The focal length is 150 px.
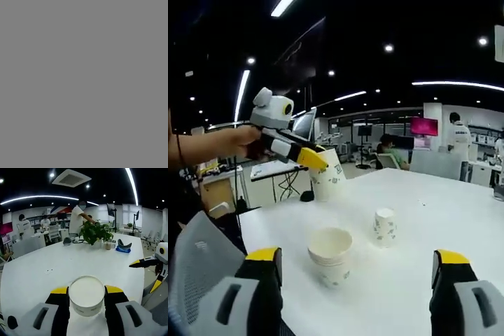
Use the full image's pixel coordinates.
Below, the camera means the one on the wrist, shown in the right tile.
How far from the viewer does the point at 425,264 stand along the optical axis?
0.23m

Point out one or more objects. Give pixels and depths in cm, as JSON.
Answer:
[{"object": "single cup", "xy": [385, 226], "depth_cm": 30.8}, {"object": "table", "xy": [467, 231], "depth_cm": 28.7}]

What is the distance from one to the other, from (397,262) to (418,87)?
4805 millimetres

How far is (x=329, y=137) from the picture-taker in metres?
5.63

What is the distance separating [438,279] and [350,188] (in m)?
0.73

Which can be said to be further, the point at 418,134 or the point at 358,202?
the point at 418,134

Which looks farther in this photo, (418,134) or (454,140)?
(418,134)

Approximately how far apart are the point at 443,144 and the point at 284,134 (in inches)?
212.34

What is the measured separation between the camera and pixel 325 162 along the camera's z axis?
0.24 meters

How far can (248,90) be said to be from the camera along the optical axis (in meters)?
3.27

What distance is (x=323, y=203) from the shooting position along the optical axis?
1.955 feet

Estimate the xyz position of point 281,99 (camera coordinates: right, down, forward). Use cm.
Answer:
(-10.6, -13.0, 24.6)

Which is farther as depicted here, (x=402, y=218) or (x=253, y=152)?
(x=402, y=218)

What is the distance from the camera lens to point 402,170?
1.15m

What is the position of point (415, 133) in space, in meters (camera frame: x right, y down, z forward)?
(1.618, -0.758, 2.688)

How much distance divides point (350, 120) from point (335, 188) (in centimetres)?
588.7

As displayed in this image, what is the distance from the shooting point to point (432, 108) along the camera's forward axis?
414.1 centimetres

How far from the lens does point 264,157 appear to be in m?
0.29
